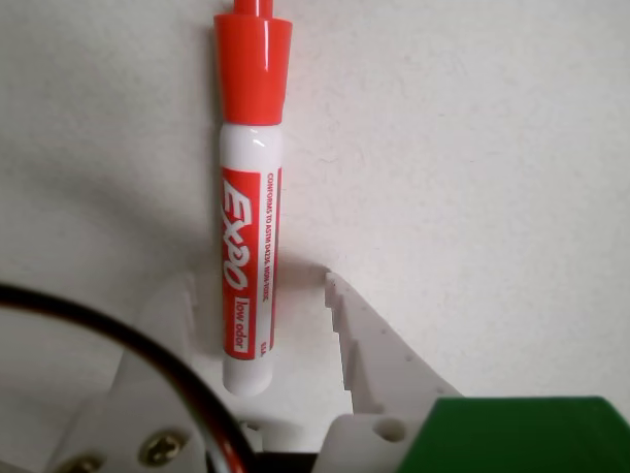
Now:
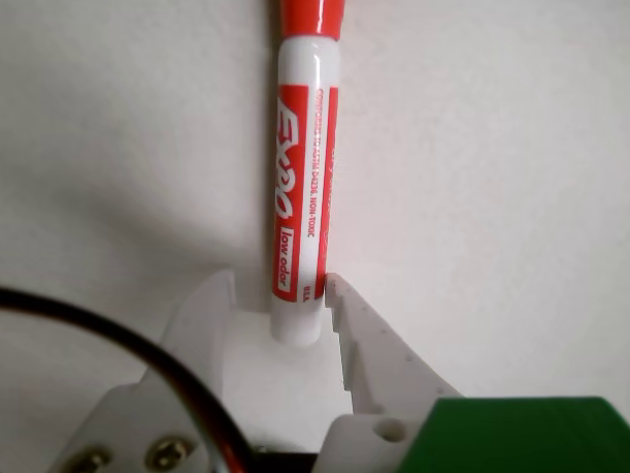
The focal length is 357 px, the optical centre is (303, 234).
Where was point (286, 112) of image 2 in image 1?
moved
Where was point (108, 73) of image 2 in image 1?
[23, 16]
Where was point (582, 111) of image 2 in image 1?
[581, 31]
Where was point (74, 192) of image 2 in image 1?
[6, 158]
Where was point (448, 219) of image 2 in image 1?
[428, 169]
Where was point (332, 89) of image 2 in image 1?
moved
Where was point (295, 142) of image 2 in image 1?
moved
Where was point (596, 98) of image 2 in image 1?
[597, 15]
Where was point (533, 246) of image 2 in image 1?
[527, 195]
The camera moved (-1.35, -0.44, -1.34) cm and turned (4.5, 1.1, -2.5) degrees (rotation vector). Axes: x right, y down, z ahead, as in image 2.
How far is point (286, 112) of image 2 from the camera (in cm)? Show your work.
In image 1: it moved, so can't triangulate
Depth ≈ 10.3 cm
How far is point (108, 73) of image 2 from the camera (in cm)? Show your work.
In image 1: (23, 16)
Lens distortion: small
With the camera's turn undone = (23, 16) rotated by (-4.5, -1.1, 2.5) degrees = (34, 38)
Parallax in x = 34 - 108 = -74 px
Pixels from centre = 34 - 303 = -269 px
Depth = (focal length × move right - pixels from centre × move ahead) / parallax = (357 × (-1.35) - (-269) × (-1.34)) / (-74) = (-481.95 - 360.46) / (-74) = -842.41 / (-74) = 11.4 cm
